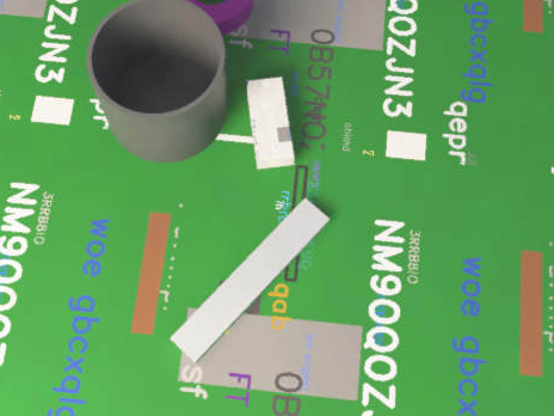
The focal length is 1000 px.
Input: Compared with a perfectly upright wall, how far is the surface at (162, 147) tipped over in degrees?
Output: approximately 1°
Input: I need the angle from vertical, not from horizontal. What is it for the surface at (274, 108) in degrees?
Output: approximately 90°
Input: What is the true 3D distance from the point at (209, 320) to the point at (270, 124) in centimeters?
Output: approximately 13.8 cm
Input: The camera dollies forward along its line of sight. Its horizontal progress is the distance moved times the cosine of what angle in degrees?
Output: approximately 71°
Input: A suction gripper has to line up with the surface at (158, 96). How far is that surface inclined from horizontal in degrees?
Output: approximately 0°
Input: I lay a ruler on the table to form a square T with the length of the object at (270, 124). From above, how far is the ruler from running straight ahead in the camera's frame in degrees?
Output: approximately 82°
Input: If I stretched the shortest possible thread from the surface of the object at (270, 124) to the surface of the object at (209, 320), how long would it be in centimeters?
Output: approximately 2.7 cm
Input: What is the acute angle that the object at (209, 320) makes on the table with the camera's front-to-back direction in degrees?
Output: approximately 41°
